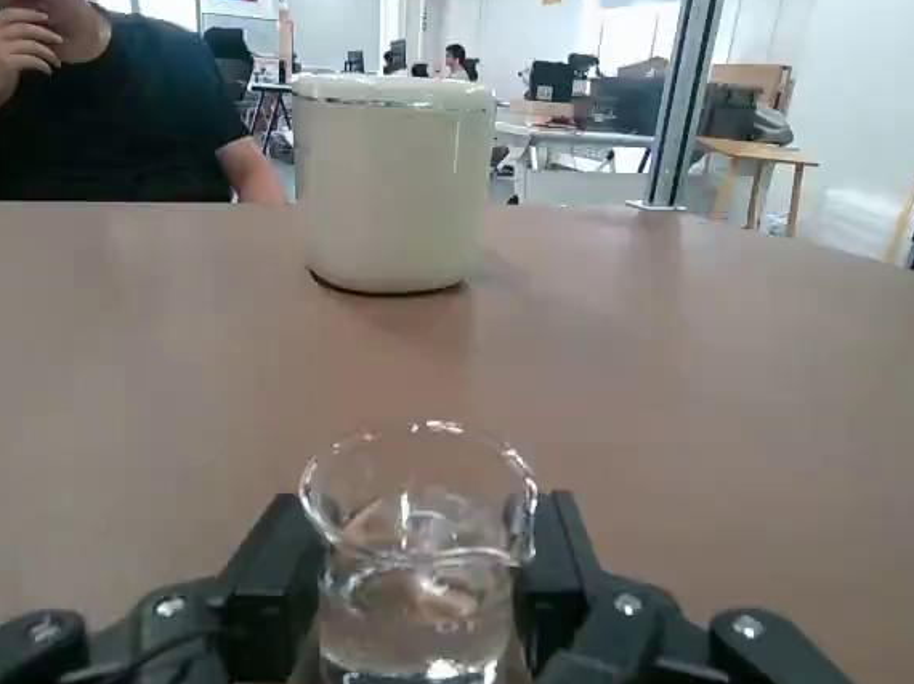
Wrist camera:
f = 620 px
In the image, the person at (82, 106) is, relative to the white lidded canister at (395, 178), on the left.
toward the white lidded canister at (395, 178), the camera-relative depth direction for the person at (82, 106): closer
